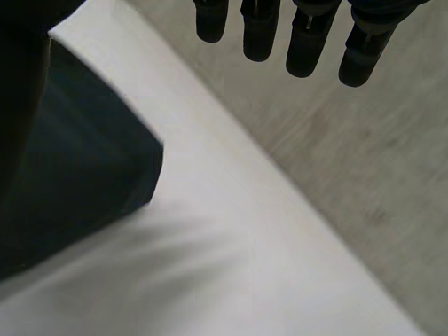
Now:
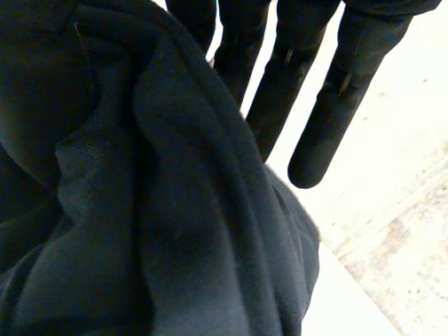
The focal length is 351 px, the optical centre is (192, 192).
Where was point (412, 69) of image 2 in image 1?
out of view
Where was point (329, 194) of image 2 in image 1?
[260, 95]
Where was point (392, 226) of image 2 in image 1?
[314, 119]
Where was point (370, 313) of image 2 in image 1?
[286, 200]
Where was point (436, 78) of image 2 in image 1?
out of view
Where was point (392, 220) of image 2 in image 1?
[314, 113]
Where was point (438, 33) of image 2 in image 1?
out of view
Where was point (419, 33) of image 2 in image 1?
out of view
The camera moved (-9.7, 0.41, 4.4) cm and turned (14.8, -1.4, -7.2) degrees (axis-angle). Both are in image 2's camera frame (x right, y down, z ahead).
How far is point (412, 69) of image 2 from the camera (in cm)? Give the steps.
In image 1: out of view, so can't triangulate
Estimated depth: about 61.1 cm
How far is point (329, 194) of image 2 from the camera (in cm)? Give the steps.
In image 1: (260, 95)
Lens distortion: small
Corrected for the turn = (260, 95) rotated by (-14.8, 1.4, 7.2) degrees = (272, 197)
Disparity in x = 272 - 329 = -57 px
Pixels from centre = 272 - 192 = 80 px
Depth = (focal length * move right - pixels from centre * move ahead) / disparity = (351 * (-9.7) - 80 * 4.4) / (-57) = (-3404.7 - 352) / (-57) = -3756.7 / (-57) = 65.9 cm
